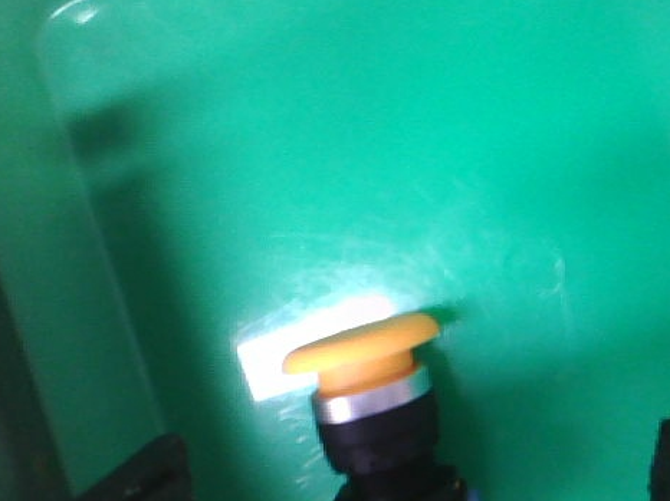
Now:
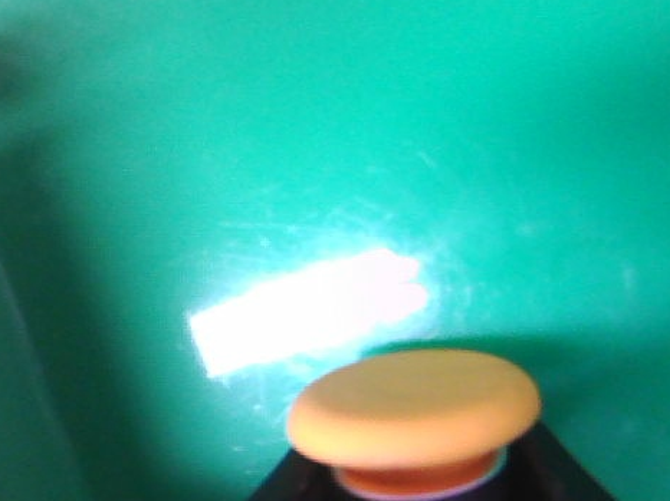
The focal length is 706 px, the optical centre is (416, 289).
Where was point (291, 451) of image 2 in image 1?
on the gripper
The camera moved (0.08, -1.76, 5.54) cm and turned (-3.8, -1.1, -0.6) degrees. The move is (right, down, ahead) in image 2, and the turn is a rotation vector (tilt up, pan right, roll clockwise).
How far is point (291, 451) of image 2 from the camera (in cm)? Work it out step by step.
In image 1: it moves with the camera, so can't triangulate
Depth ≈ 10.6 cm
